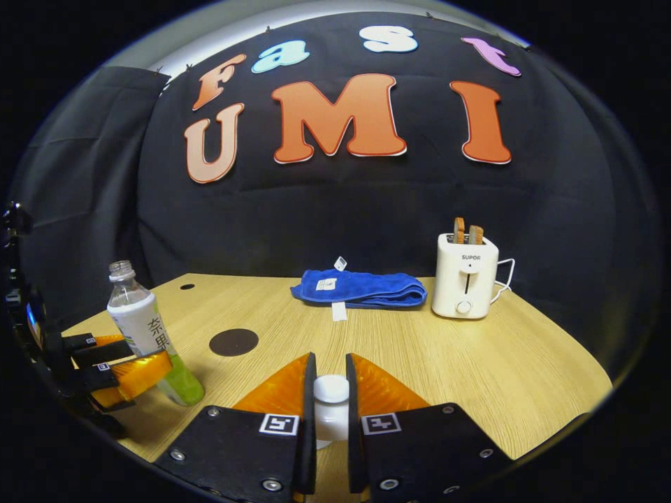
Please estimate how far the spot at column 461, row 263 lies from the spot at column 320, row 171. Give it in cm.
Approx. 43.5 cm
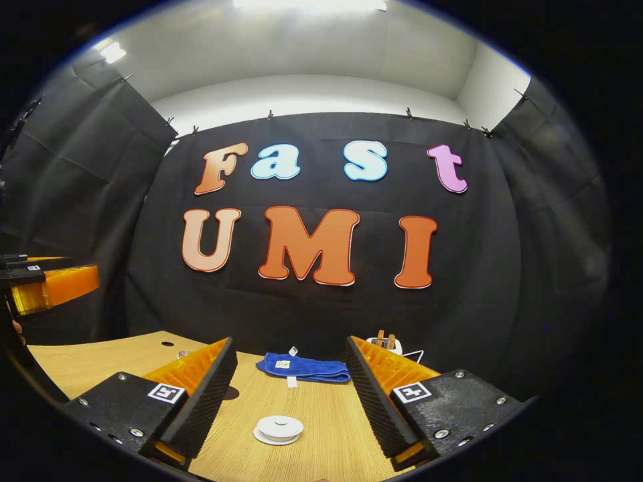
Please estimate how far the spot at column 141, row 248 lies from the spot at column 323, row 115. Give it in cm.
Approx. 125.7 cm
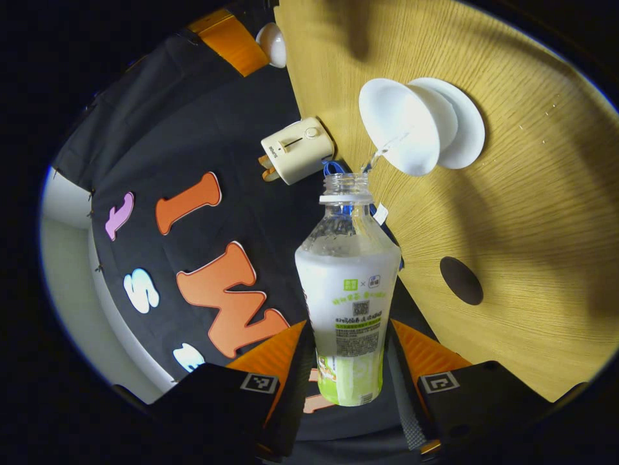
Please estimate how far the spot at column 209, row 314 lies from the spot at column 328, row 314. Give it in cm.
Approx. 65.8 cm
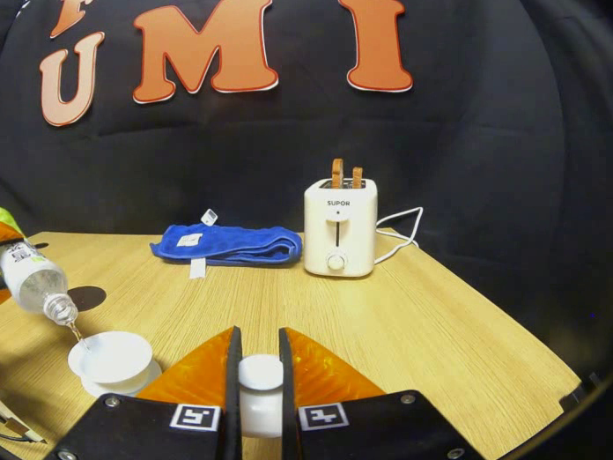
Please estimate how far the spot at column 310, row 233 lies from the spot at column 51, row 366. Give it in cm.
Approx. 44.8 cm
